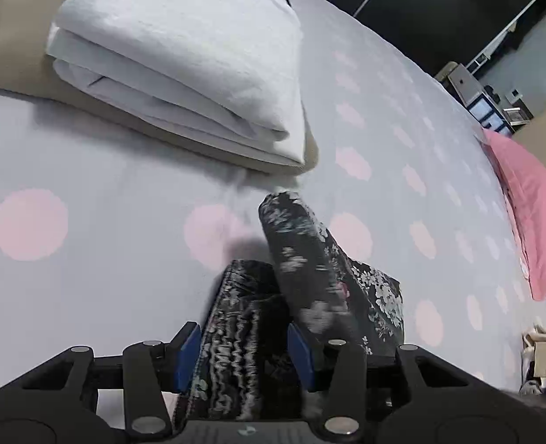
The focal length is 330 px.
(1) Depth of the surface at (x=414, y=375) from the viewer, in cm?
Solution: It's roughly 7.7 centimeters from the lens.
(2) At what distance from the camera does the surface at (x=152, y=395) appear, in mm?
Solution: Close to 67 millimeters.
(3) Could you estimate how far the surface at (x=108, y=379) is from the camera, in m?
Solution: Roughly 0.082 meters.
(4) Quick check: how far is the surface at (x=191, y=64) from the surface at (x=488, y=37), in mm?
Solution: It's about 2362 millimeters.
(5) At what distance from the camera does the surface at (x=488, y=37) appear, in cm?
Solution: That's 160.9 centimeters.
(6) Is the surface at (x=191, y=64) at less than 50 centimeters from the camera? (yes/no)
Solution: Yes
